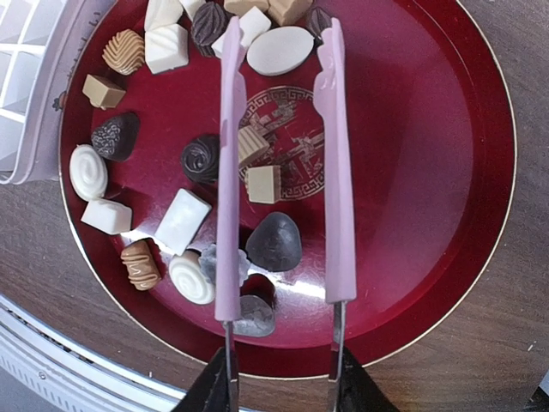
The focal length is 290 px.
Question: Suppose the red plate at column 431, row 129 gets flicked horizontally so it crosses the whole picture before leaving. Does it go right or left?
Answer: left

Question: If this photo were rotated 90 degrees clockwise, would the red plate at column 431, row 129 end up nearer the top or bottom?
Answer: bottom

